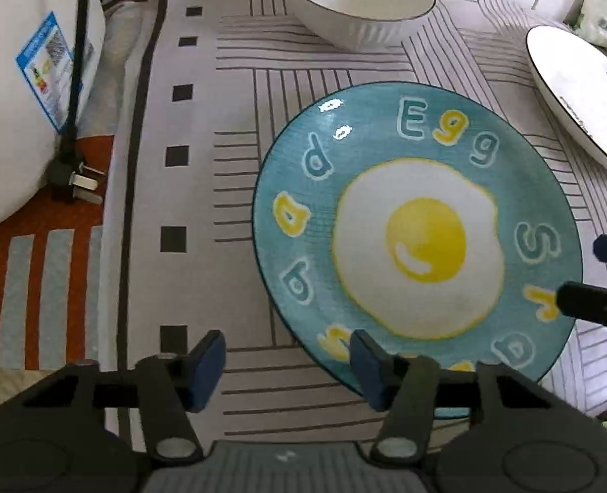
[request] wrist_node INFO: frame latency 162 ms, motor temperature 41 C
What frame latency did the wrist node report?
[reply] The wrist node reported a frame latency of 162 ms.
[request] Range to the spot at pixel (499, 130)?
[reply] about 212 millimeters
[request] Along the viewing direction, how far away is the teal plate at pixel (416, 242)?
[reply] about 208 millimeters
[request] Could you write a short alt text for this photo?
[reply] A robot gripper reaches over a patterned tablecloth set with a round decorated plate and some white dishes.
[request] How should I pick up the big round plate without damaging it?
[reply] Grip it gently but firmly by the rim and lift it level, keeping it clear of the dishes nearby.
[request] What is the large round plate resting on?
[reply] A patterned tablecloth
